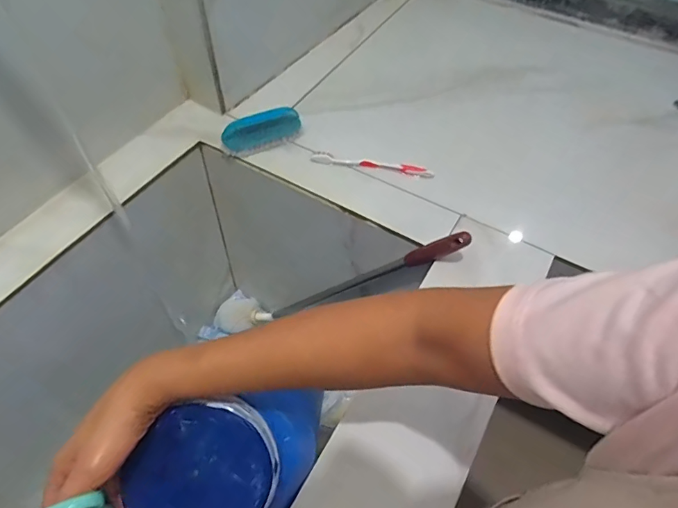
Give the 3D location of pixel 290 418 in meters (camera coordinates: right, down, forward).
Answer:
(-0.045, 0.150, 0.420)

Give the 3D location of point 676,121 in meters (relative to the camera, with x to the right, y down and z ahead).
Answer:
(0.573, -0.225, 0.790)

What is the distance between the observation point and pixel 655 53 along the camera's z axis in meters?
0.95

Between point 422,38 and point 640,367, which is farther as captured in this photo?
point 422,38

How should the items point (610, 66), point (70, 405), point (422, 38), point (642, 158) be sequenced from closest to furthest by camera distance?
1. point (70, 405)
2. point (642, 158)
3. point (610, 66)
4. point (422, 38)

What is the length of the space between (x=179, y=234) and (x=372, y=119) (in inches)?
17.53

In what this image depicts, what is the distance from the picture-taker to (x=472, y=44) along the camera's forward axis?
110.1cm

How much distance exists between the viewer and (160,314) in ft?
2.17

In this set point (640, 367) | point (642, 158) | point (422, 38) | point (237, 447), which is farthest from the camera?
point (422, 38)

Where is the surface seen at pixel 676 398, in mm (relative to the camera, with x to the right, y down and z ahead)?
(147, 63, 202)

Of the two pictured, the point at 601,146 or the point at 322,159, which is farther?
the point at 601,146

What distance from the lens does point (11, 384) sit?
572mm

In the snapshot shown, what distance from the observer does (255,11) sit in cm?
87.0

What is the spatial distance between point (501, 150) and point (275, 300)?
538mm

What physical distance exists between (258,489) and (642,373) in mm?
283

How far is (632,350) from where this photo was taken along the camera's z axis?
215 mm

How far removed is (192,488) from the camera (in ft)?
1.19

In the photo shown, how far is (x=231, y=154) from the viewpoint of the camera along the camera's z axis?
0.69 m

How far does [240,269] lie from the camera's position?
94.6 cm

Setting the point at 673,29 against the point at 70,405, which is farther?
the point at 673,29

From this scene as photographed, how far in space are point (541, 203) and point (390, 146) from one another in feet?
1.06

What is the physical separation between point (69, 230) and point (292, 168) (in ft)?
1.01

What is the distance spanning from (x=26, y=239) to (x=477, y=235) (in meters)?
0.58
